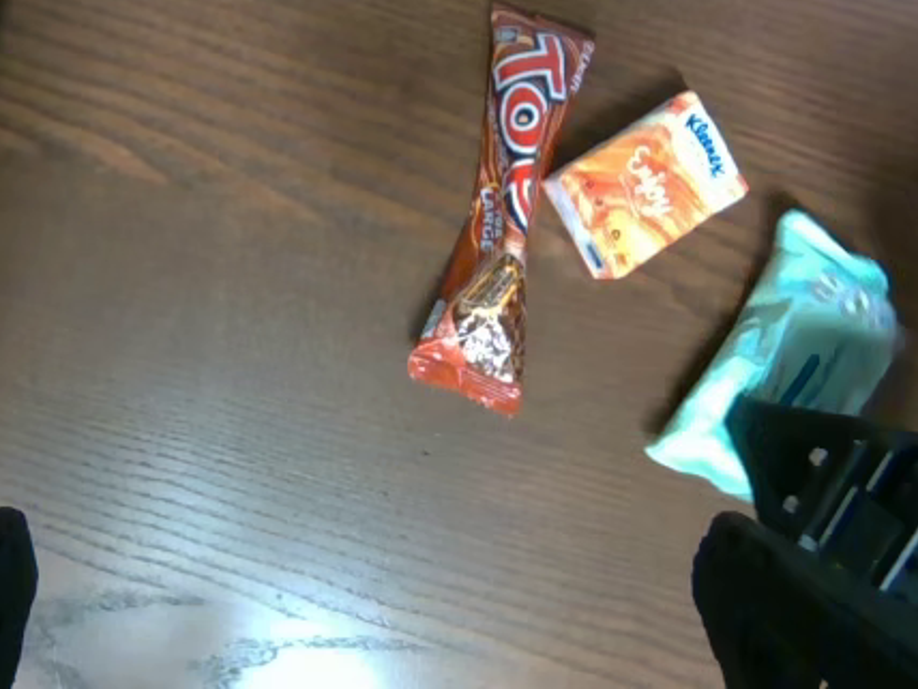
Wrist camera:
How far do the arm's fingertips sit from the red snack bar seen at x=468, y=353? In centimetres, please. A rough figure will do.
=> 21 cm
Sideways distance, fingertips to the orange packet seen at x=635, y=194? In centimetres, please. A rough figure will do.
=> 12 cm right
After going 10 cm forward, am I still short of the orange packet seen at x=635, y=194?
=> yes
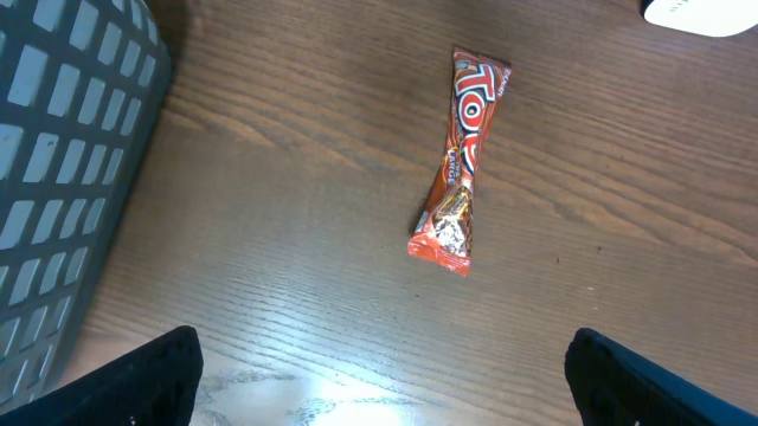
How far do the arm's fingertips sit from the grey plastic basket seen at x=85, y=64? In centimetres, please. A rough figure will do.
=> 22 cm
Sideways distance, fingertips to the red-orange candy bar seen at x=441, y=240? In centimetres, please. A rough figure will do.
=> 5 cm right
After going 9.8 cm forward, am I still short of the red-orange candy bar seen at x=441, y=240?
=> yes
